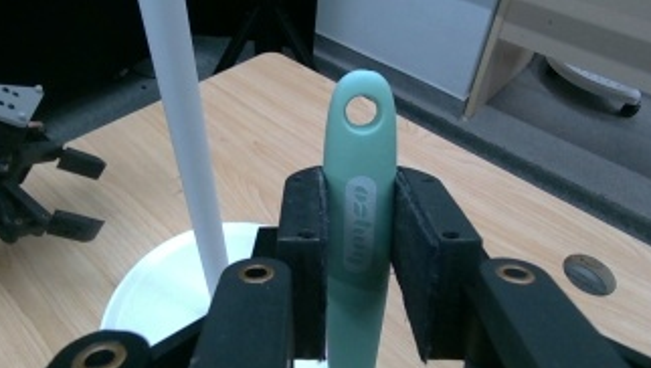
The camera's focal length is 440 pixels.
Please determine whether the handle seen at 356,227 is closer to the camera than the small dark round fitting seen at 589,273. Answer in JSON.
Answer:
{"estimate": true}
